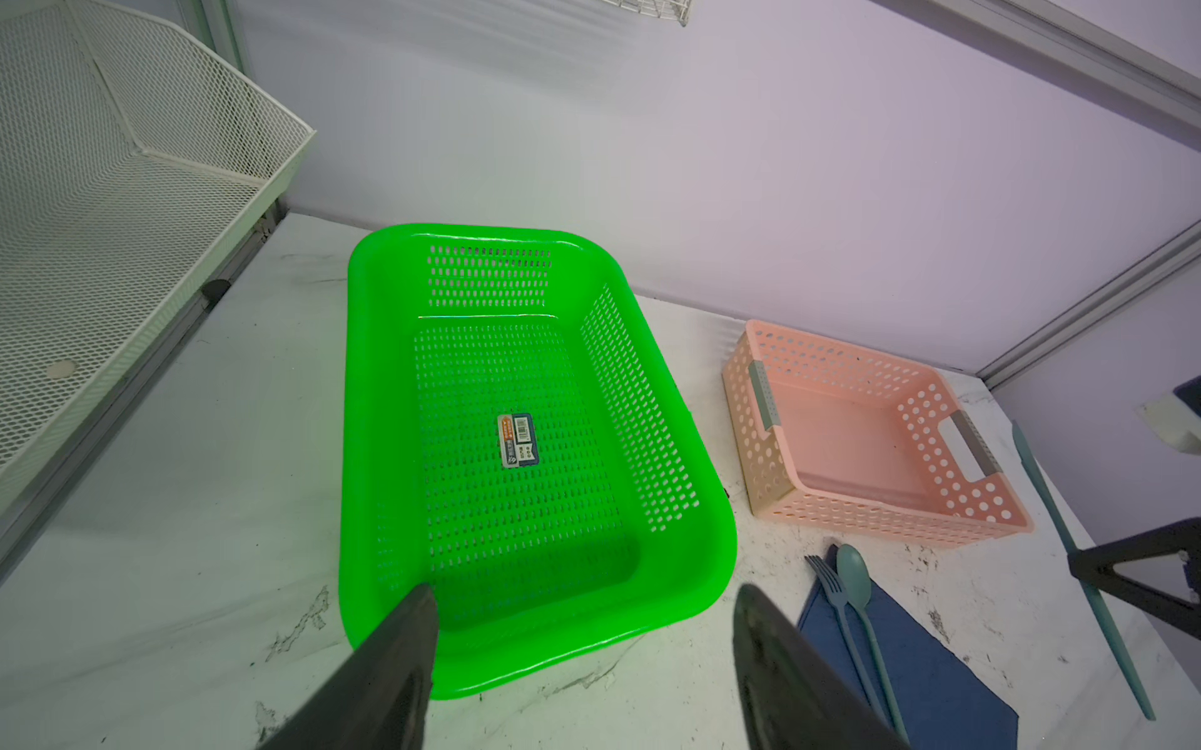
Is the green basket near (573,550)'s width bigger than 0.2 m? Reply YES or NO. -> YES
